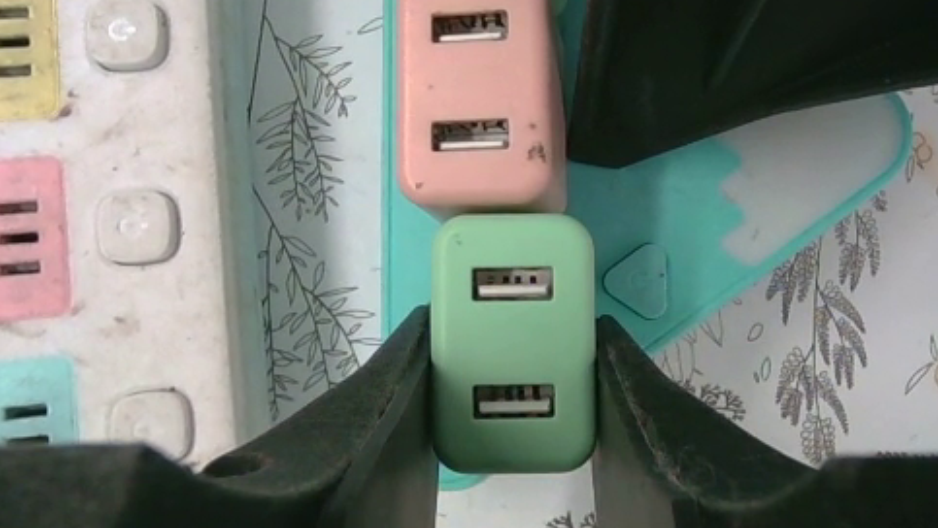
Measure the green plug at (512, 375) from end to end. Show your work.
Actual size ≈ 4.0 cm
Edges: (512, 214), (512, 472)
Apparent size = 472 - 214 = 258 px
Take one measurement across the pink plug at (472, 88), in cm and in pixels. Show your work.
Actual size ≈ 2.6 cm
Edges: (399, 91), (560, 86)
Apparent size = √((560 - 399)² + (91 - 86)²) = 161 px
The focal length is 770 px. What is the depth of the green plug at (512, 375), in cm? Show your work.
Depth = focal length × actual size / apparent size = 770 × 4.0 / 258 = 11.9 cm
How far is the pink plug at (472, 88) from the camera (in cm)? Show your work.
Depth = focal length × actual size / apparent size = 770 × 2.6 / 161 = 12.4 cm
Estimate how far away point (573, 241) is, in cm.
12.0
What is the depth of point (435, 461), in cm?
7.8
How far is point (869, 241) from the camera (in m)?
0.21
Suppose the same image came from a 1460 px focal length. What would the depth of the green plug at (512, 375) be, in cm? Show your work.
Depth = focal length × actual size / apparent size = 1460 × 4.0 / 258 = 22.6 cm
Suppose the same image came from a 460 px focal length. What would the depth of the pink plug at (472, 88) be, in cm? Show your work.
Depth = focal length × actual size / apparent size = 460 × 2.6 / 161 = 7.4 cm
